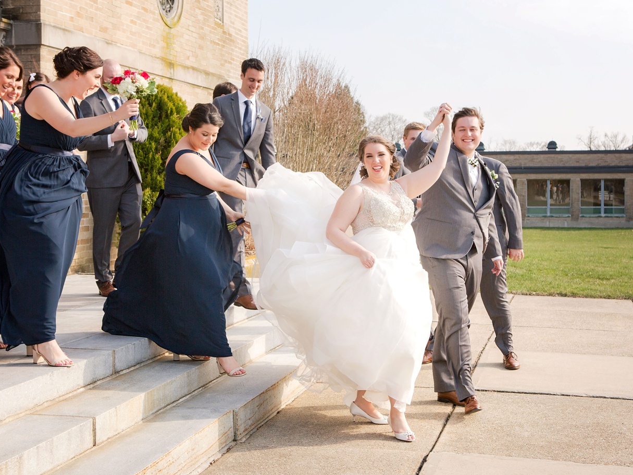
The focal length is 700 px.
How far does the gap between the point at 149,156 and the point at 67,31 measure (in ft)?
7.81

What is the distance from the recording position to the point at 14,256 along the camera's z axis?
4186 millimetres

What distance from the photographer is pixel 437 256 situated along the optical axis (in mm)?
5356

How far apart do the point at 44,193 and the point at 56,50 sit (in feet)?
17.2

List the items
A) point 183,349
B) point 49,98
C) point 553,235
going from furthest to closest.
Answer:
point 553,235 → point 183,349 → point 49,98

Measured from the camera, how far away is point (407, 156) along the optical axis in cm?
564

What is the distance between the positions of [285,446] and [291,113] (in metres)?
17.8

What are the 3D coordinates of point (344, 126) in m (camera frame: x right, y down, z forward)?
(0.89, -3.56, 22.50)

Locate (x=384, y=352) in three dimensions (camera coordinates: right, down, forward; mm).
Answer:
(424, 720, 4391)

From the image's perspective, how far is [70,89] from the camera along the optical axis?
171 inches

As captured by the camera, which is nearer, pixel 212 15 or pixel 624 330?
pixel 624 330

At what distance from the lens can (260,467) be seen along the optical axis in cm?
410

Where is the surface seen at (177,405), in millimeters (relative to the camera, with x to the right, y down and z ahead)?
(-914, 1106, 4648)

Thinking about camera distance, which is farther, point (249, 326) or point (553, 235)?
point (553, 235)

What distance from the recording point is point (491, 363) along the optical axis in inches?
267

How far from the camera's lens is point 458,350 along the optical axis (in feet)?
17.0

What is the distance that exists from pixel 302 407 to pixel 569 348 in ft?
11.3

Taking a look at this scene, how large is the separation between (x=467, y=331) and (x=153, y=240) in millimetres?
2373

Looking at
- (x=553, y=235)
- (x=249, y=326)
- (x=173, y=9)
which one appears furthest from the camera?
(x=553, y=235)

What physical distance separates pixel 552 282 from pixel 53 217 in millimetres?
10656

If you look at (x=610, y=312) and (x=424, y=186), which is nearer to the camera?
(x=424, y=186)

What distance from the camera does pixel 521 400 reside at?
555 centimetres

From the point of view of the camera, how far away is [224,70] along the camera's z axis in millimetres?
13522
